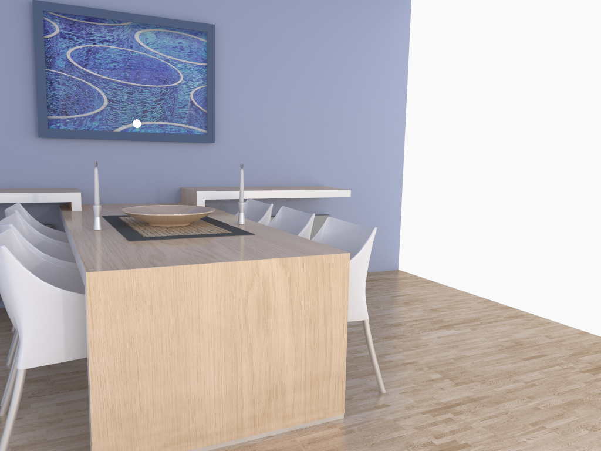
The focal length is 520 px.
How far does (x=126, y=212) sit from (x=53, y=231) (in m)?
0.84

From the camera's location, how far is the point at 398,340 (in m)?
3.18

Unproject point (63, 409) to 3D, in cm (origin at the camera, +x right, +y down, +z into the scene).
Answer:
(-102, 79, 224)

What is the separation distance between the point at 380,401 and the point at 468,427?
0.40m

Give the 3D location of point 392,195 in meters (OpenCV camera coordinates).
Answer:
(0.90, -0.29, 5.06)

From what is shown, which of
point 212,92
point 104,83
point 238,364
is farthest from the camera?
point 212,92

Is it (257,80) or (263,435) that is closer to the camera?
(263,435)

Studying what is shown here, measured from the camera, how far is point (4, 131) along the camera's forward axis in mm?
3544

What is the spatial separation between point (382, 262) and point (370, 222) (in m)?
0.44

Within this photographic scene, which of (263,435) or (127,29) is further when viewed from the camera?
(127,29)

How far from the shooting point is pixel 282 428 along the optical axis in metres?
2.09

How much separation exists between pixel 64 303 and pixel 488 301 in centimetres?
327

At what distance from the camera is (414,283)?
4659 millimetres

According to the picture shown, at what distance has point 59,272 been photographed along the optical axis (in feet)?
7.22

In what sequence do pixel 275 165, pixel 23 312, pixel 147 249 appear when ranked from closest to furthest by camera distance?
pixel 23 312 < pixel 147 249 < pixel 275 165

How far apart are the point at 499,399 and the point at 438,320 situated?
1167 mm

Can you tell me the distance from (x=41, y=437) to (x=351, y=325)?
198cm

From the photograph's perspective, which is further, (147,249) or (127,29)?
(127,29)

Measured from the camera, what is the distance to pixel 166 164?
160 inches

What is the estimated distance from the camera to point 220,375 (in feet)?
6.37

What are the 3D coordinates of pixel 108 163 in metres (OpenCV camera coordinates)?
(-1.42, -0.46, 3.87)

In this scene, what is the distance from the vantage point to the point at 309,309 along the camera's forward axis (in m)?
2.08

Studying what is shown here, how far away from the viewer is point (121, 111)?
380cm
